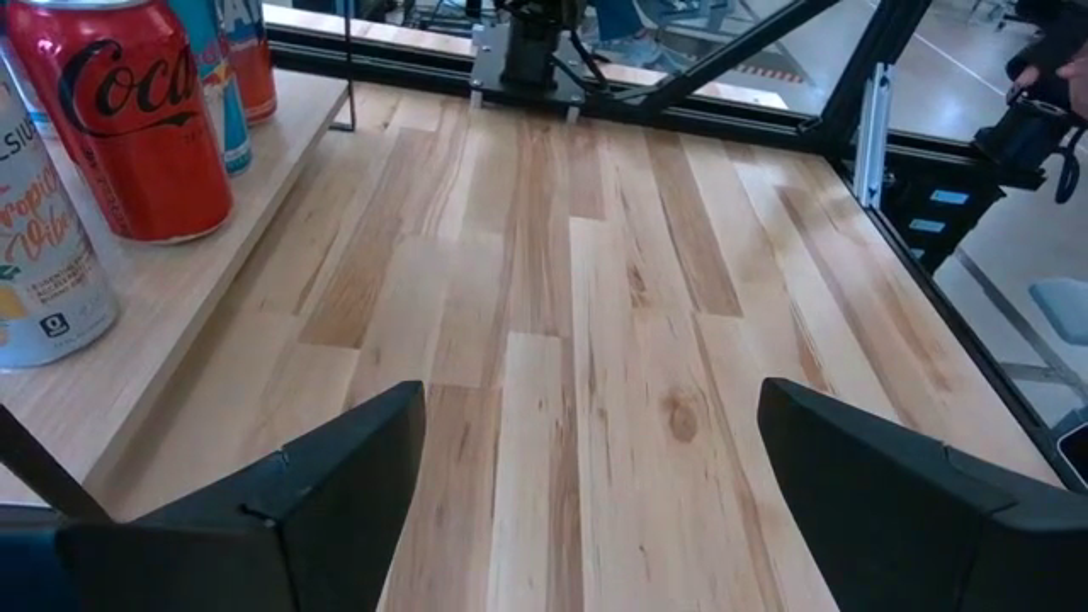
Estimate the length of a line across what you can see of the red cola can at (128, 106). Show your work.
Physical span ≈ 6.6 cm
Opposite edges: (64, 140), (197, 71)
Span in the image = sqrt((197 - 64)^2 + (140 - 71)^2) = 150 px
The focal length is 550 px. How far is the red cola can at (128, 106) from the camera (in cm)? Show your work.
Depth = focal length * physical span / span in the image = 550 * 6.6 / 150 = 24.2 cm
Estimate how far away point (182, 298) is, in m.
0.281
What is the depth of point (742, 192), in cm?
55.5
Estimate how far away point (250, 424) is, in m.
0.285
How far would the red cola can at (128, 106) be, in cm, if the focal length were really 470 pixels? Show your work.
Depth = focal length * physical span / span in the image = 470 * 6.6 / 150 = 20.7 cm
